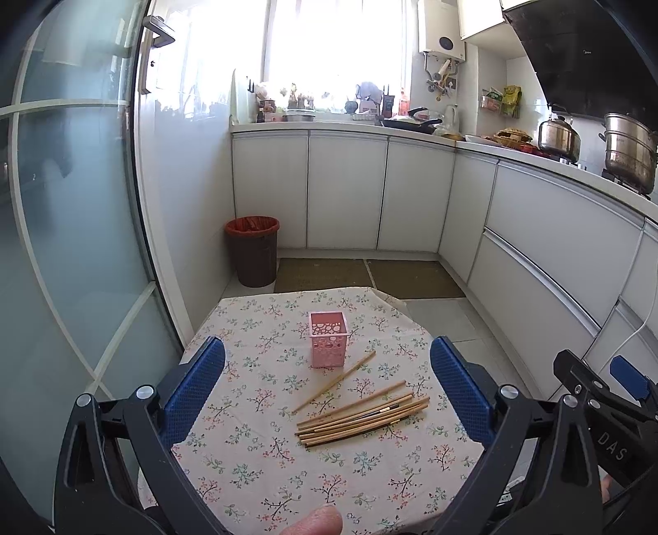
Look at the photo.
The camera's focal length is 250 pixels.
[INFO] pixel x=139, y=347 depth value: 0.37 meters.
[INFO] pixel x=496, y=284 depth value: 0.91 meters.
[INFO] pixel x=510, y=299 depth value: 0.81 meters.
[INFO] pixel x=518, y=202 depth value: 0.75 meters.
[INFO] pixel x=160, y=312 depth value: 0.46 meters.
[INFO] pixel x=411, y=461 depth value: 0.33 meters.
